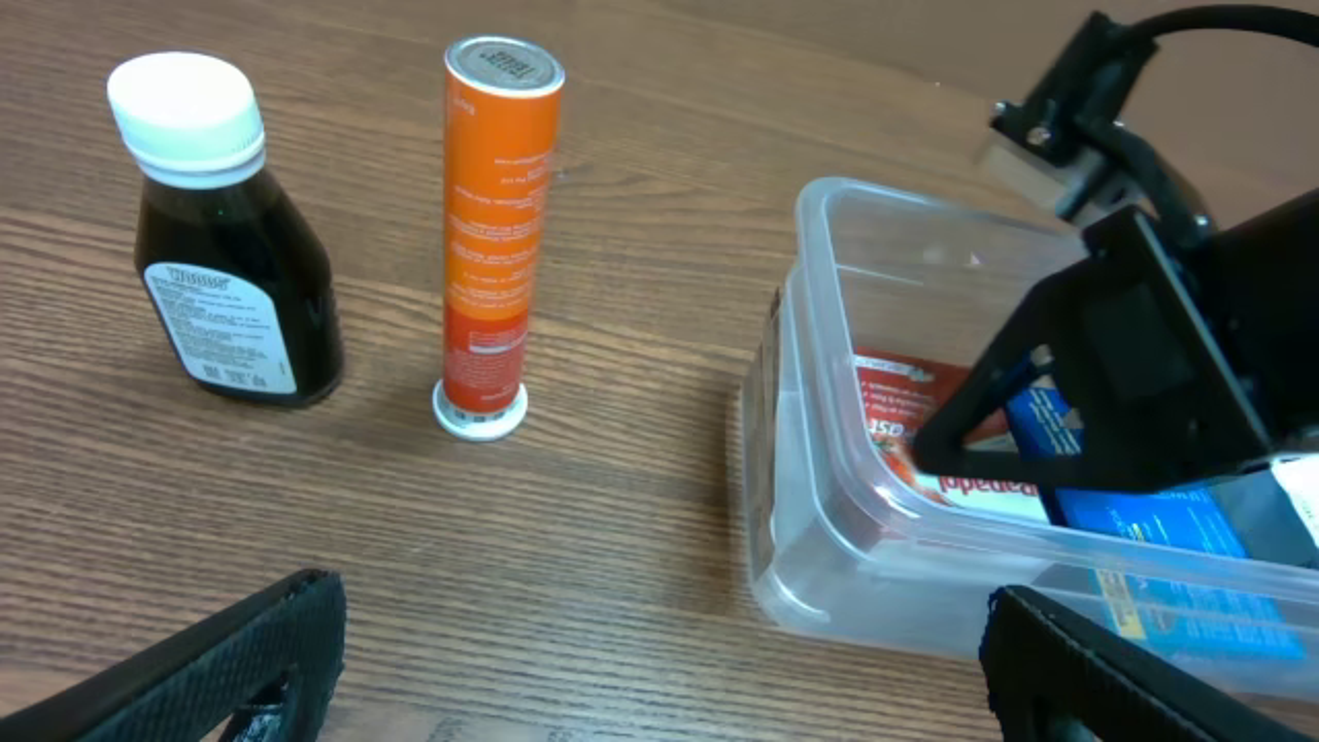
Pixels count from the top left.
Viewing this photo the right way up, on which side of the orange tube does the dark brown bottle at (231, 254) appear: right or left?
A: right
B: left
B

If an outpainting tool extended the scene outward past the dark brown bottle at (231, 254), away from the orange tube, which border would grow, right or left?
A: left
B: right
A

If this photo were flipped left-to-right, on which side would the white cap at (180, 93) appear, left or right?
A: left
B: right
B

